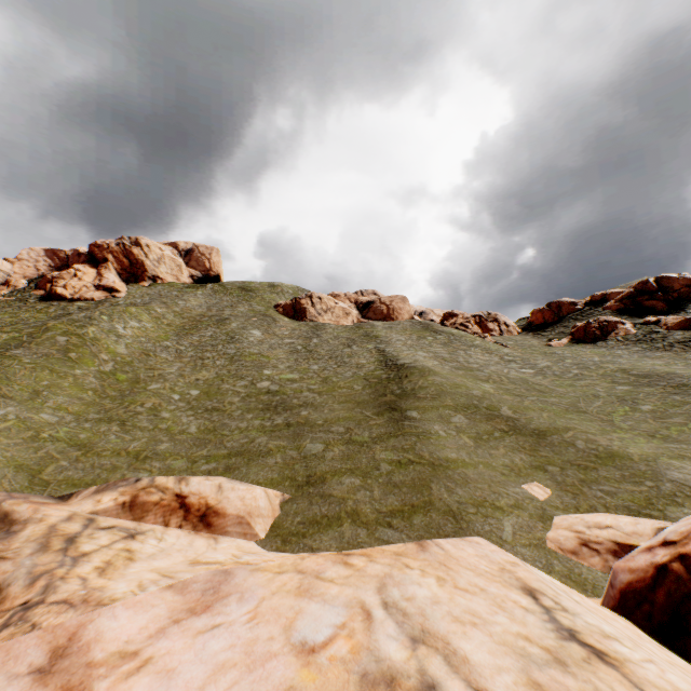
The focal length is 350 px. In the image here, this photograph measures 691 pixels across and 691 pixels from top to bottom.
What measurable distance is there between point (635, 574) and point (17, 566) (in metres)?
12.4

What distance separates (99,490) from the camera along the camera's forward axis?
12172mm

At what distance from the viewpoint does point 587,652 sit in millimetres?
3176

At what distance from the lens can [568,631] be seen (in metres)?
3.47

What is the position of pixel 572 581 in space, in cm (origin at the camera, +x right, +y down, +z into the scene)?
(627, 651, 954)

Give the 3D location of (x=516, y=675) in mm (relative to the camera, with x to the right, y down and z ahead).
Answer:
(1291, 2489, 2607)

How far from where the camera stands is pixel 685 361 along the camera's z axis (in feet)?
102

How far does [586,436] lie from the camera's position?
17703mm

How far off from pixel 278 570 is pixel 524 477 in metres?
14.2

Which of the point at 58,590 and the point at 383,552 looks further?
the point at 58,590

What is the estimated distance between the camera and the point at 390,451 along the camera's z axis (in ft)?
56.3

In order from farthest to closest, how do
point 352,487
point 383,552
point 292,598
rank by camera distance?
point 352,487
point 383,552
point 292,598

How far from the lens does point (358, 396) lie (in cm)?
2627

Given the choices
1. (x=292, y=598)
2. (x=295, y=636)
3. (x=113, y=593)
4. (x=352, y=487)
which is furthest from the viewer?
(x=352, y=487)

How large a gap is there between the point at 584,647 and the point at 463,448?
48.3 feet

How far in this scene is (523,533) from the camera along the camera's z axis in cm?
1132

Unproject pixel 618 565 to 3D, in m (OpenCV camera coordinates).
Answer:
(5.03, 4.06, 6.38)

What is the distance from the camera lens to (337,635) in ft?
9.64

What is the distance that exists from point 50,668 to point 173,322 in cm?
5206

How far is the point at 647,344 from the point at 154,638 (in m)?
48.9

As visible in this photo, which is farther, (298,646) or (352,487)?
(352,487)

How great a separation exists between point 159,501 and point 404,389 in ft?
58.4

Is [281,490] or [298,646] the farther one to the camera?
[281,490]
